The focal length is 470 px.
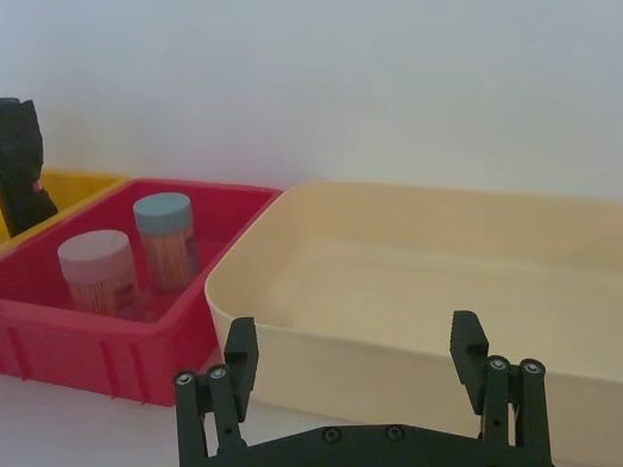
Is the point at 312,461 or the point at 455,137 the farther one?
the point at 455,137

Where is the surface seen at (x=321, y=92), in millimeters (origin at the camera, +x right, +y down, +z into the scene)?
(10, -142, 464)

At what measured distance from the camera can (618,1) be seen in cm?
34.4

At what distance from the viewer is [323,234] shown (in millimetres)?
502

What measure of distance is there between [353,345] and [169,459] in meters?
0.139

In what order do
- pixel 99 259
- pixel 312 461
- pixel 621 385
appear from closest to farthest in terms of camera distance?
pixel 312 461 → pixel 621 385 → pixel 99 259

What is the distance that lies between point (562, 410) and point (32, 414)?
0.331 metres

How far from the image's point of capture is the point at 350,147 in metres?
0.484

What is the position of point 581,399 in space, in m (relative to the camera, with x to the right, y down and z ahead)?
(0.139, 0.086, 0.234)

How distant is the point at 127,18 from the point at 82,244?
0.890 ft

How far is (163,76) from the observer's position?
0.513 metres

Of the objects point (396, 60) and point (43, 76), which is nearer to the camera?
point (396, 60)

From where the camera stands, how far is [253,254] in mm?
389

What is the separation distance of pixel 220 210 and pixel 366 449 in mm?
437

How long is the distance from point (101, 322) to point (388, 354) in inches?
6.97

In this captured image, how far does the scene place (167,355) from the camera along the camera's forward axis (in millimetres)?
297

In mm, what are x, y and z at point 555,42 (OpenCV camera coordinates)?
(203, -159, 372)

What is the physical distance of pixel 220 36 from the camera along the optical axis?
47.1 centimetres

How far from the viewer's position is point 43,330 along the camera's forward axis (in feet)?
0.990

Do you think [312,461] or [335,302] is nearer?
[312,461]

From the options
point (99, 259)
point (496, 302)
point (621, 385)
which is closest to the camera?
point (621, 385)

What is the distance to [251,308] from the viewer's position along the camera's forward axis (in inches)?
15.36

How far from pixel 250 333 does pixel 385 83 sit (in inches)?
13.44
